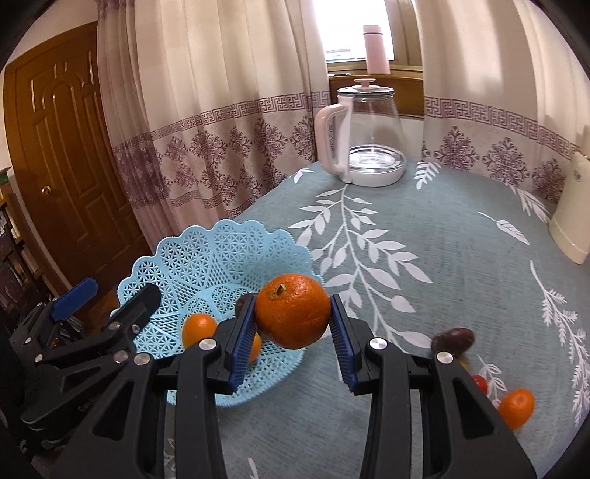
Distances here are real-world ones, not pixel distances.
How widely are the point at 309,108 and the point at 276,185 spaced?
0.293 metres

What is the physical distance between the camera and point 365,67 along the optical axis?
0.543m

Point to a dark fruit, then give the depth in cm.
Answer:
(453, 341), 14.1 cm

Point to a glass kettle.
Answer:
(365, 140)

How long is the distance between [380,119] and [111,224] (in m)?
1.799

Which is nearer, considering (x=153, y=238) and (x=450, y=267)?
(x=450, y=267)

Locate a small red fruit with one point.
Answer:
(479, 383)

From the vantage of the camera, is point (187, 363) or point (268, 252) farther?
point (268, 252)

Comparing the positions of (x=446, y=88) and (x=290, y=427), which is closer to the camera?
(x=290, y=427)

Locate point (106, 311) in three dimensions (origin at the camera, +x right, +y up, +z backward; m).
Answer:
(-1.362, -0.497, -1.179)

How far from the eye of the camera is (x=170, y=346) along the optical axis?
19.4 centimetres

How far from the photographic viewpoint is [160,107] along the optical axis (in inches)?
33.14

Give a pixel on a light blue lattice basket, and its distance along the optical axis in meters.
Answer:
[207,251], 0.277 meters

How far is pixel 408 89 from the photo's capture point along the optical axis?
43.1 centimetres

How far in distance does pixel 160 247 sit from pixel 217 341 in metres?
0.217

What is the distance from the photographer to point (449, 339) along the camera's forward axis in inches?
5.66

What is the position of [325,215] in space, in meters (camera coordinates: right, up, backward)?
(0.050, 0.043, -0.350)

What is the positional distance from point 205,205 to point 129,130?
0.731 metres

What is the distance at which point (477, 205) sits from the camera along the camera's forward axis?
311 millimetres

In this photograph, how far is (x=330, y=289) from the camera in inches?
9.74

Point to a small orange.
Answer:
(516, 407)

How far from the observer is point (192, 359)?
0.221 feet

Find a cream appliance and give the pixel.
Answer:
(570,221)
